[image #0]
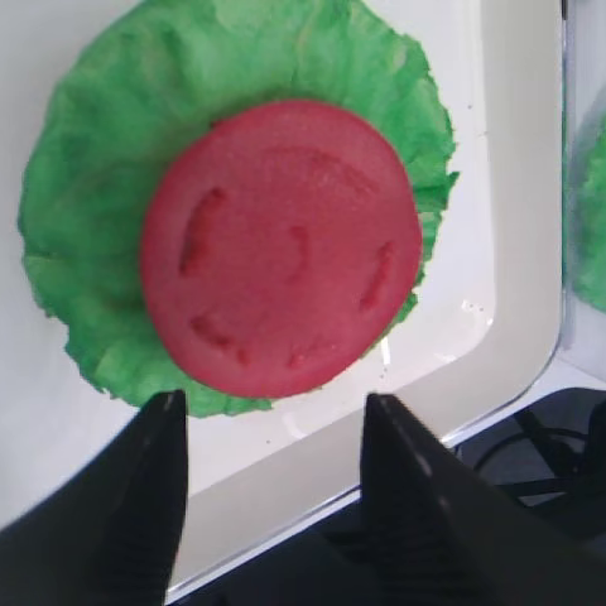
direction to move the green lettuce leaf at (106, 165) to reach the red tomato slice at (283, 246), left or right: right
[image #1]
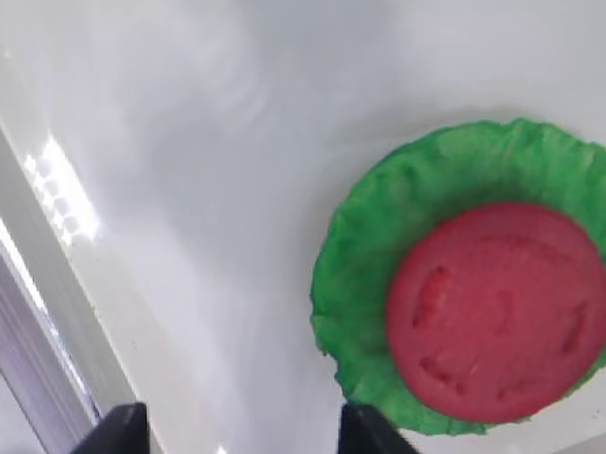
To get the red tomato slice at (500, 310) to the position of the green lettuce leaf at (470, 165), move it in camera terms 0.012 m left, 0.050 m up and 0.005 m back.
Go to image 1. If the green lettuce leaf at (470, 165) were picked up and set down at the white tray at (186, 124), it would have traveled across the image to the left.
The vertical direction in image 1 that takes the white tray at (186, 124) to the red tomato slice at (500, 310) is down.
